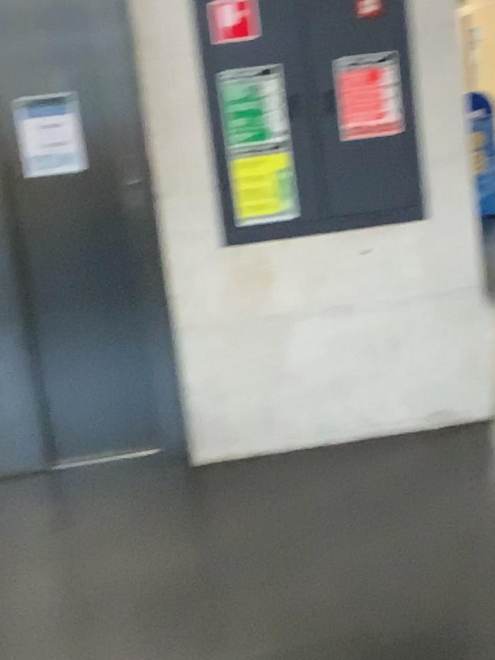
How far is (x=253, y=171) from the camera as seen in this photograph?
4195 millimetres

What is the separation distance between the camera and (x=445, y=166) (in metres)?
4.22

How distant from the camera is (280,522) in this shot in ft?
12.2

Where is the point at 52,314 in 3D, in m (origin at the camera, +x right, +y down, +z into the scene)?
(-0.77, -0.06, 4.53)

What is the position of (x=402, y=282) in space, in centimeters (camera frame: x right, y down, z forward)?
(59, -18, 432)

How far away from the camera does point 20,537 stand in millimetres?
3881

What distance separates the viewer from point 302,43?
13.4 feet

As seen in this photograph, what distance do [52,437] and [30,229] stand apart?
0.84 meters

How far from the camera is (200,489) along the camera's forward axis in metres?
4.09

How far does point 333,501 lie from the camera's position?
3808 mm

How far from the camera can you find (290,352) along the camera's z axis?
4.36 m

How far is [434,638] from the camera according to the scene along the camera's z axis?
2841 millimetres

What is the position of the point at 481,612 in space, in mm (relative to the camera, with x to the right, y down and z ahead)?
(608, 730, 2935)
